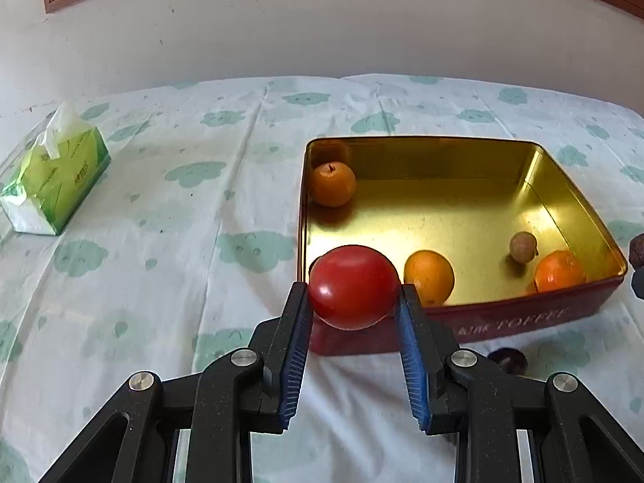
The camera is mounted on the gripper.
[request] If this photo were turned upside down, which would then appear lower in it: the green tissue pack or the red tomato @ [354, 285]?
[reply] the green tissue pack
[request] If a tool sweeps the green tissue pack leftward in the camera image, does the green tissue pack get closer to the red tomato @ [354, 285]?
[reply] no
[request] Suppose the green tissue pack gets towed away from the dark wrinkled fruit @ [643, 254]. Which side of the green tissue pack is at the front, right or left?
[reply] left
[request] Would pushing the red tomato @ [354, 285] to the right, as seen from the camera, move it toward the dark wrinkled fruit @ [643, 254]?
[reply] yes
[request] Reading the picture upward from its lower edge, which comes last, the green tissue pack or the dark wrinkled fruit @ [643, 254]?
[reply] the green tissue pack
